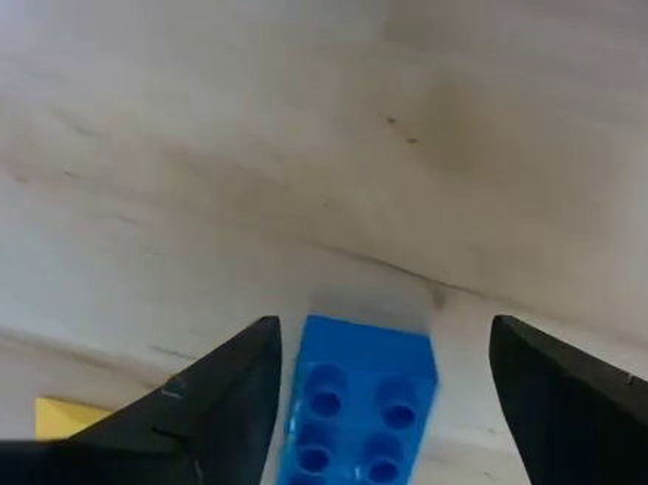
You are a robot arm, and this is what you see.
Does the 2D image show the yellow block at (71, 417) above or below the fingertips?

Below.

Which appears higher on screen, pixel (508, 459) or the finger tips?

The finger tips.

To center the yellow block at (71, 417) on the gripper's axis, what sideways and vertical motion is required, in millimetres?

Left 89 mm, down 33 mm.

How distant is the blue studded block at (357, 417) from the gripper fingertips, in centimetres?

1.9 cm.

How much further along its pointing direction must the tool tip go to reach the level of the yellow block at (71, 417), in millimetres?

13 mm.

